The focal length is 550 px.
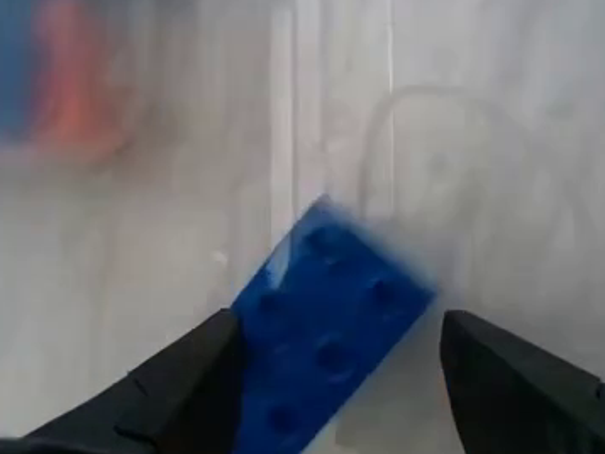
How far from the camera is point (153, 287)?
139 mm

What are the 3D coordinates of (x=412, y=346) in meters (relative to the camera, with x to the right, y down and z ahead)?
(0.026, 0.028, 0.128)

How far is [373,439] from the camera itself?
0.128 m

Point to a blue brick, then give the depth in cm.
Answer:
(324,348), 10.5 cm

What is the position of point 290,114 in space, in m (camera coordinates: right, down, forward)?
(-0.003, -0.028, 0.137)

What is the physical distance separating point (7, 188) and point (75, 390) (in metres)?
0.058

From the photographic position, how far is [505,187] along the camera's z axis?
0.128 m

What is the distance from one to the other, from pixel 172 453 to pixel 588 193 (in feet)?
0.350

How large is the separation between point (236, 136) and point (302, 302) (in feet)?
0.174

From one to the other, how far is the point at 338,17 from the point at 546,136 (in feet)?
0.187

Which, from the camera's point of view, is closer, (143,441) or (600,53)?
(143,441)

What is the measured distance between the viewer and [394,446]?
12.7 centimetres

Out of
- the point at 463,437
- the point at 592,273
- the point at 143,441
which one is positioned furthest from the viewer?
the point at 592,273

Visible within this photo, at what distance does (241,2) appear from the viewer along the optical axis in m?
0.141

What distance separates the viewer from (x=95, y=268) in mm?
141

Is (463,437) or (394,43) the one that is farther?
(394,43)

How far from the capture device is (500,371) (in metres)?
0.081

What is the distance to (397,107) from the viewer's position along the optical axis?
0.438 ft
